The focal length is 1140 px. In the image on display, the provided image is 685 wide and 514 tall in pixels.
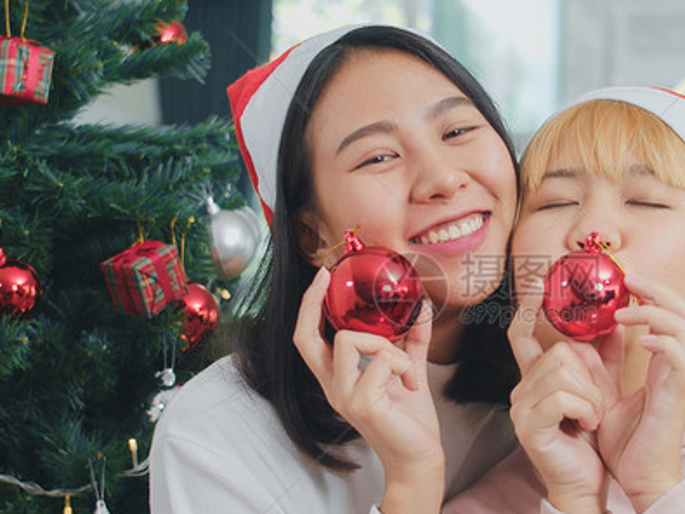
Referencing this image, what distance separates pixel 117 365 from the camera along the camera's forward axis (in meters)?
1.51

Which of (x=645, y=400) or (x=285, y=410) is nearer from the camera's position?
(x=645, y=400)

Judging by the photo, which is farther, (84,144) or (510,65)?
(84,144)

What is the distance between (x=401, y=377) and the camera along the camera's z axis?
0.89 metres

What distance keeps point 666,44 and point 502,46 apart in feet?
0.95

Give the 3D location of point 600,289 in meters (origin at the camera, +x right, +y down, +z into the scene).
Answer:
(0.17, 0.02, 0.73)

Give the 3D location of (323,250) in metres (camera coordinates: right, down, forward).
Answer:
(-0.02, -0.01, 1.04)

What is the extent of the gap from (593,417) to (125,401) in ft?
2.96

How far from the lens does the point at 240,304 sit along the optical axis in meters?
1.22

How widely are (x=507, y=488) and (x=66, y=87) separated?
80 centimetres

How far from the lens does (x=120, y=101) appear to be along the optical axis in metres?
2.76

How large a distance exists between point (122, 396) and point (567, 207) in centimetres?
85

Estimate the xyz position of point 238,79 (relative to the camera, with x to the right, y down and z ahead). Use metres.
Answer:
(-0.11, -0.18, 1.21)

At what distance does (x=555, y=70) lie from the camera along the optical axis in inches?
41.5

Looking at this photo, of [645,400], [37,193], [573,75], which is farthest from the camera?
[37,193]

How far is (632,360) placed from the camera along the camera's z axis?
841 millimetres

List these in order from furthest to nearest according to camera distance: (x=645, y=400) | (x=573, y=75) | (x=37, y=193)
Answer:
1. (x=37, y=193)
2. (x=573, y=75)
3. (x=645, y=400)

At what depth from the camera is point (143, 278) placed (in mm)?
1387

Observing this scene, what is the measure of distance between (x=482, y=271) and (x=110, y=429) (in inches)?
29.6

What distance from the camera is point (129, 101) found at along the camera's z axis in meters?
2.85

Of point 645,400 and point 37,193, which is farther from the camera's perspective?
point 37,193

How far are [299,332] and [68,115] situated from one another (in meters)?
0.75

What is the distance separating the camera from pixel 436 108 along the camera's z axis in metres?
0.96
